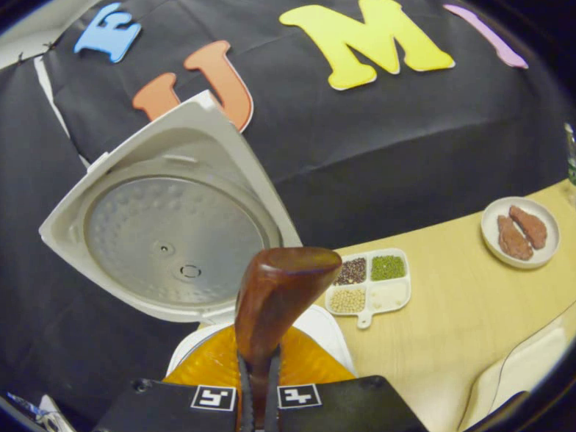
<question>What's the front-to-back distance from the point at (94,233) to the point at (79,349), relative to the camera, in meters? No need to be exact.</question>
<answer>That's about 0.28m.</answer>
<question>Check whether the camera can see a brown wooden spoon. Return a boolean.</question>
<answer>True</answer>
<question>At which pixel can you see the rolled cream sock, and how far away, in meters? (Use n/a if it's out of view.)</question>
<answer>n/a</answer>
